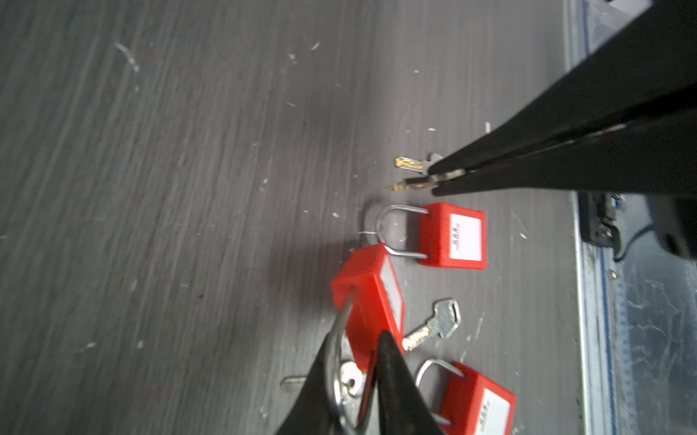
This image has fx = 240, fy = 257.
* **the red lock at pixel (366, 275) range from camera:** 4 inches
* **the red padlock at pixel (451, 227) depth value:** 6 inches
